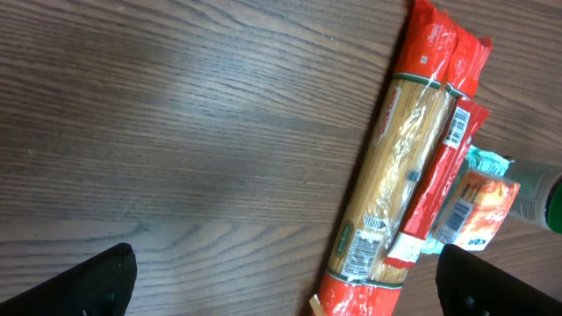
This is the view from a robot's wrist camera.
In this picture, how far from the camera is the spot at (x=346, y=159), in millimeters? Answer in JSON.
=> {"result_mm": 254}
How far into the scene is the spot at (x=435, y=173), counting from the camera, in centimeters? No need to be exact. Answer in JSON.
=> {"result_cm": 24}
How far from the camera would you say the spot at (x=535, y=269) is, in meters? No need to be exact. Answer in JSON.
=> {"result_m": 0.42}
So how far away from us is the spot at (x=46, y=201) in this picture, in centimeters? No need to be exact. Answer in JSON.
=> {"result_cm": 18}
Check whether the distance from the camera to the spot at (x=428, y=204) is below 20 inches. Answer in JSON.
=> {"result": true}
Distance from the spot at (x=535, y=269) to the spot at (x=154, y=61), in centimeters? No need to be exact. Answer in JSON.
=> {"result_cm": 56}
